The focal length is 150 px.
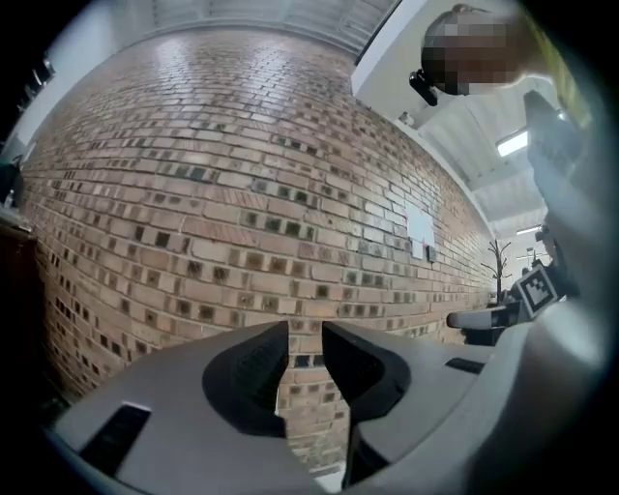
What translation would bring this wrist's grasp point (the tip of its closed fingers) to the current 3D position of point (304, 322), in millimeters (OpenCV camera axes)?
(-31, 181, 319)

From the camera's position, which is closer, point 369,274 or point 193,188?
point 193,188

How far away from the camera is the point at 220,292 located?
0.363m

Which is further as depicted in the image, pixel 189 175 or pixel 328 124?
pixel 328 124

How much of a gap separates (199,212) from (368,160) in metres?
0.781

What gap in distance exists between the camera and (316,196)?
51.5 cm

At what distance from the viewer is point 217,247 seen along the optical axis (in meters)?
0.380

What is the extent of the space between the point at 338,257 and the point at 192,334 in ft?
1.718

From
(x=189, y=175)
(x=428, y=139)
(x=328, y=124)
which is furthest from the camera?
(x=428, y=139)

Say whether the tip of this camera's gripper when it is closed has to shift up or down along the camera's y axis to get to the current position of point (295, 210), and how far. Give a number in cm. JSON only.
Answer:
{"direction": "up", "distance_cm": 18.0}

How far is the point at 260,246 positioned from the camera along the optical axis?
1.390 ft

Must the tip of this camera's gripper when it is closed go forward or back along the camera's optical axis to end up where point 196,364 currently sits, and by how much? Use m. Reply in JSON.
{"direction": "back", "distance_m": 0.066}

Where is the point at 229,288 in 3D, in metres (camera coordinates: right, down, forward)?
(-0.231, 0.115, 0.374)

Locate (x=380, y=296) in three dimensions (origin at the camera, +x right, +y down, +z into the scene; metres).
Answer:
(0.281, 0.197, 0.545)

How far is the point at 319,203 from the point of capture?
516 millimetres

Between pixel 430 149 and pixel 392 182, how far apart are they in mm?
1116

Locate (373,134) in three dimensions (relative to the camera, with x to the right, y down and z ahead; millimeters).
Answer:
(389, -708, 736)

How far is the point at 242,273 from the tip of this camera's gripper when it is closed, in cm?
35.1

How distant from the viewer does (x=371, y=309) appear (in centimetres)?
52.2

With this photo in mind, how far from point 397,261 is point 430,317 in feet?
1.512

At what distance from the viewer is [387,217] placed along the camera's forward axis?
2.063 ft

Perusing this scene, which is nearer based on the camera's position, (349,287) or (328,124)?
(349,287)

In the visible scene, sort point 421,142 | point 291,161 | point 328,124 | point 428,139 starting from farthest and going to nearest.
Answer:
1. point 428,139
2. point 421,142
3. point 328,124
4. point 291,161

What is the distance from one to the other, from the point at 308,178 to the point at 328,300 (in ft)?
1.461

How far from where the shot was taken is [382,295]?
0.549 meters

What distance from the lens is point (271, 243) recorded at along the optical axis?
0.435m

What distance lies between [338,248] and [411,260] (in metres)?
0.428
